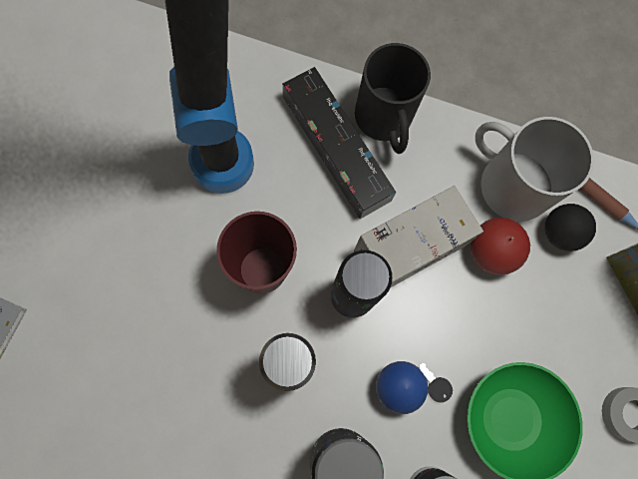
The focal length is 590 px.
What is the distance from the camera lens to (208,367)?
2.197 ft

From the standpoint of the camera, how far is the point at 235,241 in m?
0.638

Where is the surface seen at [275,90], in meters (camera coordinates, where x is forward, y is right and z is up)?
(0.754, -0.056, 0.191)

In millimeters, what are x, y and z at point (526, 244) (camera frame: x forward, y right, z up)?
(662, 234, -6)

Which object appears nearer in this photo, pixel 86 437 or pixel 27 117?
pixel 86 437

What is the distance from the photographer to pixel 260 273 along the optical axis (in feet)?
2.274

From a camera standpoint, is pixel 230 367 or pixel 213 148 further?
pixel 230 367

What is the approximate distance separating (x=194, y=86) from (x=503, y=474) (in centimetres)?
49.4

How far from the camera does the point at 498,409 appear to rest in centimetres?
66.8

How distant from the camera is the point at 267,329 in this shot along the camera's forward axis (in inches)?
26.86

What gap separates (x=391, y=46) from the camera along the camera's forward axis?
0.662m

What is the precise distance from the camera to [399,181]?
28.81 inches

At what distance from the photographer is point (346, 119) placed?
2.320 ft

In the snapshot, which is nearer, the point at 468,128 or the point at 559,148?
the point at 559,148

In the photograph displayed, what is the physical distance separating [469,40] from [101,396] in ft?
4.100

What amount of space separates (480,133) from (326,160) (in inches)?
7.26

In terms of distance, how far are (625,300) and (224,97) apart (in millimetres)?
527
